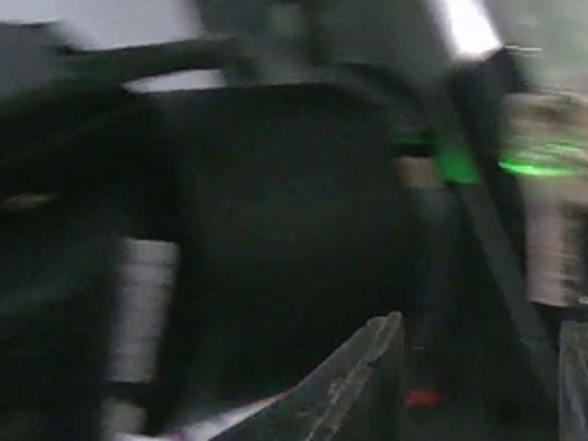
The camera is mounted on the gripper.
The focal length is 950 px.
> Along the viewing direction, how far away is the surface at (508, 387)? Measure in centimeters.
around 18.8 centimeters
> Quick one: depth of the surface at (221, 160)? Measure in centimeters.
around 16.3 centimeters
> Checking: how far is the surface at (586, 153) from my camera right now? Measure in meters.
around 0.171 meters
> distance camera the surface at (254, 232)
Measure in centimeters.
around 16.2 centimeters
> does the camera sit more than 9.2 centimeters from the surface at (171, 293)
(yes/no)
yes
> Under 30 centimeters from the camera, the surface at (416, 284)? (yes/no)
yes
